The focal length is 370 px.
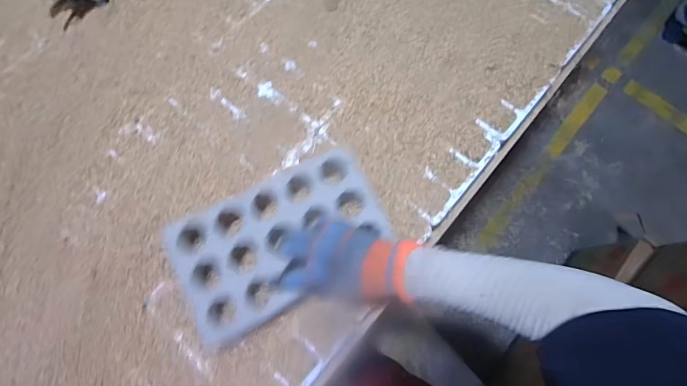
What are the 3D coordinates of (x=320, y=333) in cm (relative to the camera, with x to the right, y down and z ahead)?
(-3.3, 19.5, 51.7)

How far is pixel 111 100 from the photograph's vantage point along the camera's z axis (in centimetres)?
60.1

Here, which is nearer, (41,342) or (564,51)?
(41,342)

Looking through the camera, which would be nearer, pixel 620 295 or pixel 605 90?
pixel 620 295

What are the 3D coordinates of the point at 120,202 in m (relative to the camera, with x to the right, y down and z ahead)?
(-0.346, 0.014, 0.554)

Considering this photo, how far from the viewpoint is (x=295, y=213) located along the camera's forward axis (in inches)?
20.01

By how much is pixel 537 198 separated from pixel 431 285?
1249mm

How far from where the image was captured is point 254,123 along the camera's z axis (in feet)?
1.995

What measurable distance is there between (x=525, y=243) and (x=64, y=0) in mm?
1519

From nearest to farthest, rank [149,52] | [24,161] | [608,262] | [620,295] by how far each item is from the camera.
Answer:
1. [620,295]
2. [24,161]
3. [149,52]
4. [608,262]

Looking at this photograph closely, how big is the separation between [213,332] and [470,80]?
21.97 inches

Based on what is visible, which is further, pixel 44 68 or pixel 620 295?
pixel 44 68

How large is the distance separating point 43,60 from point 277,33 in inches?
16.29

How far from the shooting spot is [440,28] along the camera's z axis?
2.158ft

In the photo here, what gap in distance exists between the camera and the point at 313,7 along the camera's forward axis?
68.0 cm

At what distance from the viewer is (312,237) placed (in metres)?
0.501

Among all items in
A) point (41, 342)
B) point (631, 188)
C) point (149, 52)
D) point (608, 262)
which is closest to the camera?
point (41, 342)

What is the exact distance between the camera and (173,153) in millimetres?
578

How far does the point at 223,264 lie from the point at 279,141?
222 mm

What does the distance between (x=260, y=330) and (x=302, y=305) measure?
0.222ft

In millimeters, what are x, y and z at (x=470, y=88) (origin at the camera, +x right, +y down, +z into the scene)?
(212, -176, 634)

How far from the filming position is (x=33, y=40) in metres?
0.636

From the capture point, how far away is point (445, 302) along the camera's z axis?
1.301 feet
